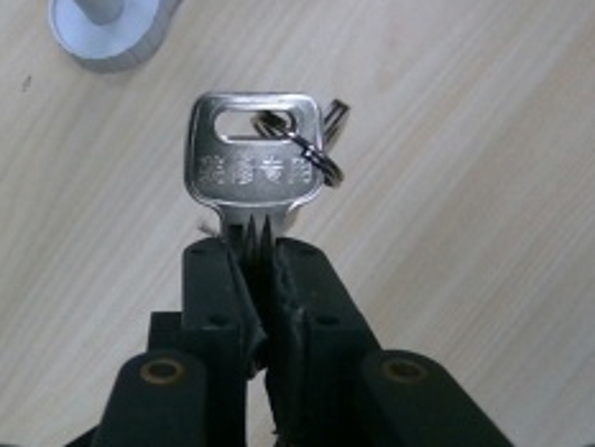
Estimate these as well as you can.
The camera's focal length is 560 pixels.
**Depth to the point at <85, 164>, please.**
Looks like 27 centimeters.

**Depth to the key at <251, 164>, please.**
Looks like 11 centimeters.

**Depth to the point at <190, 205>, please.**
Looks like 26 centimeters.

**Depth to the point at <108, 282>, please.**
Looks like 26 centimeters.

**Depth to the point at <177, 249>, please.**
Looks like 26 centimeters.

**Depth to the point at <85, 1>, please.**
Looks like 24 centimeters.

